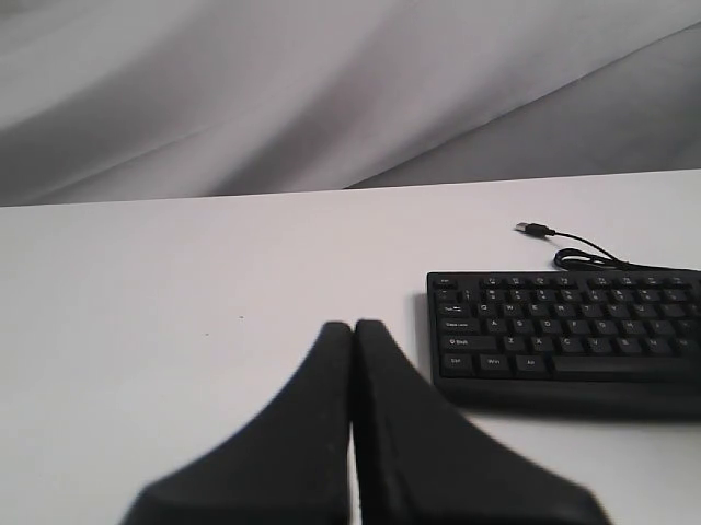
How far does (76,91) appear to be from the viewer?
2.239 feet

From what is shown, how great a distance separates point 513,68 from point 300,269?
1.444 ft

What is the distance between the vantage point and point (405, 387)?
8.8cm

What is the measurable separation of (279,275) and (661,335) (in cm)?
31.0

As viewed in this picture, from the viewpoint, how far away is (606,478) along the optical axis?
1.035 ft

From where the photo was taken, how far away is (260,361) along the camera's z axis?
1.354ft

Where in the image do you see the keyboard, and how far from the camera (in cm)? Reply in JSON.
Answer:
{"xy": [570, 327], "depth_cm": 37.7}

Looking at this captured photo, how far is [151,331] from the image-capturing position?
1.470 feet

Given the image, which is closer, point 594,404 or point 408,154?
point 594,404

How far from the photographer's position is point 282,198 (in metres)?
0.633

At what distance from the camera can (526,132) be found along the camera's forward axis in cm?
80.3

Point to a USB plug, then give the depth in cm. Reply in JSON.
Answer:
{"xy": [532, 229], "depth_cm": 53.6}

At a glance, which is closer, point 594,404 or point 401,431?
point 401,431

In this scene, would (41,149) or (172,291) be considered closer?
(172,291)

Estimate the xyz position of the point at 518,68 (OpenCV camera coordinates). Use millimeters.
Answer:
(232, -232, 740)

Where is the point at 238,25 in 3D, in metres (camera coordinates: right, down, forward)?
(-0.135, -0.260, 0.663)

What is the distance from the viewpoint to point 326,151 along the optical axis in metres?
0.787

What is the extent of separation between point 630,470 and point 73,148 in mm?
716

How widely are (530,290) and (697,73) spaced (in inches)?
22.08
